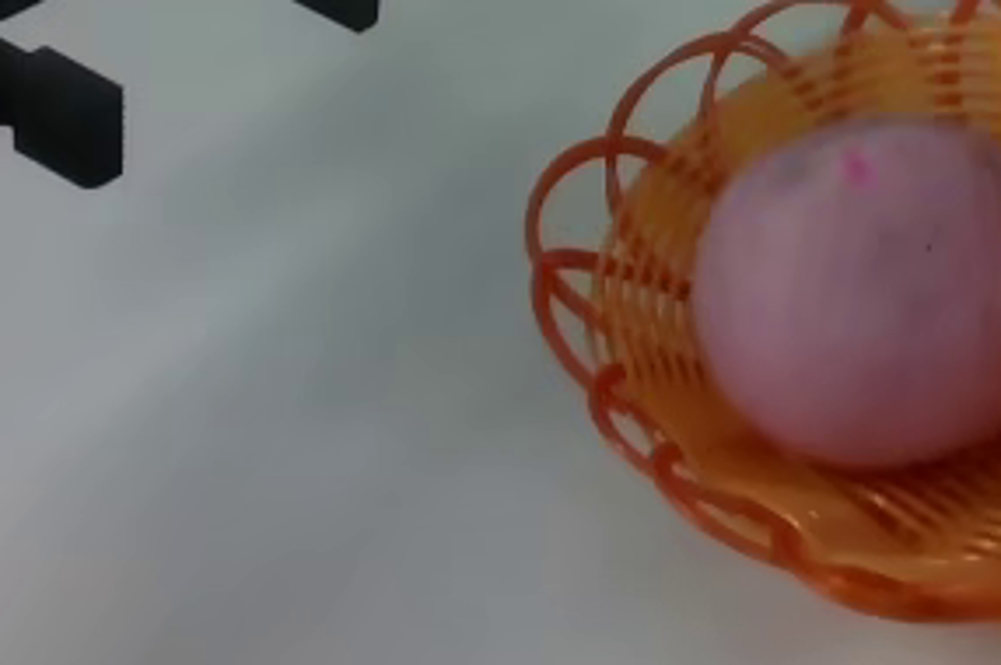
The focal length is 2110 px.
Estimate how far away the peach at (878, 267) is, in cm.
36.5
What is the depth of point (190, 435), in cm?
49.9
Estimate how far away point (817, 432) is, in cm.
36.2
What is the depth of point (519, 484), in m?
0.431
